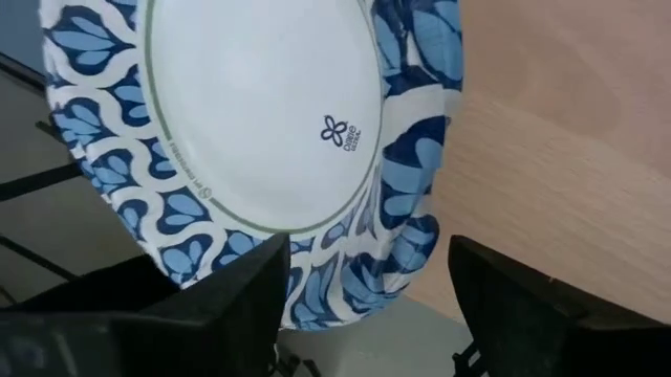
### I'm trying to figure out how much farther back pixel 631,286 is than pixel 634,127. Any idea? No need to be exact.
~3 centimetres

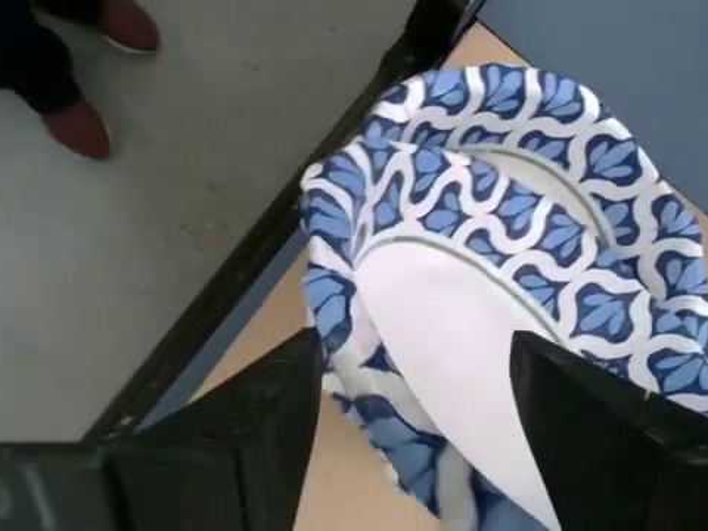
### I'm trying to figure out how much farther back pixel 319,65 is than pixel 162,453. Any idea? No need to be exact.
~108 centimetres

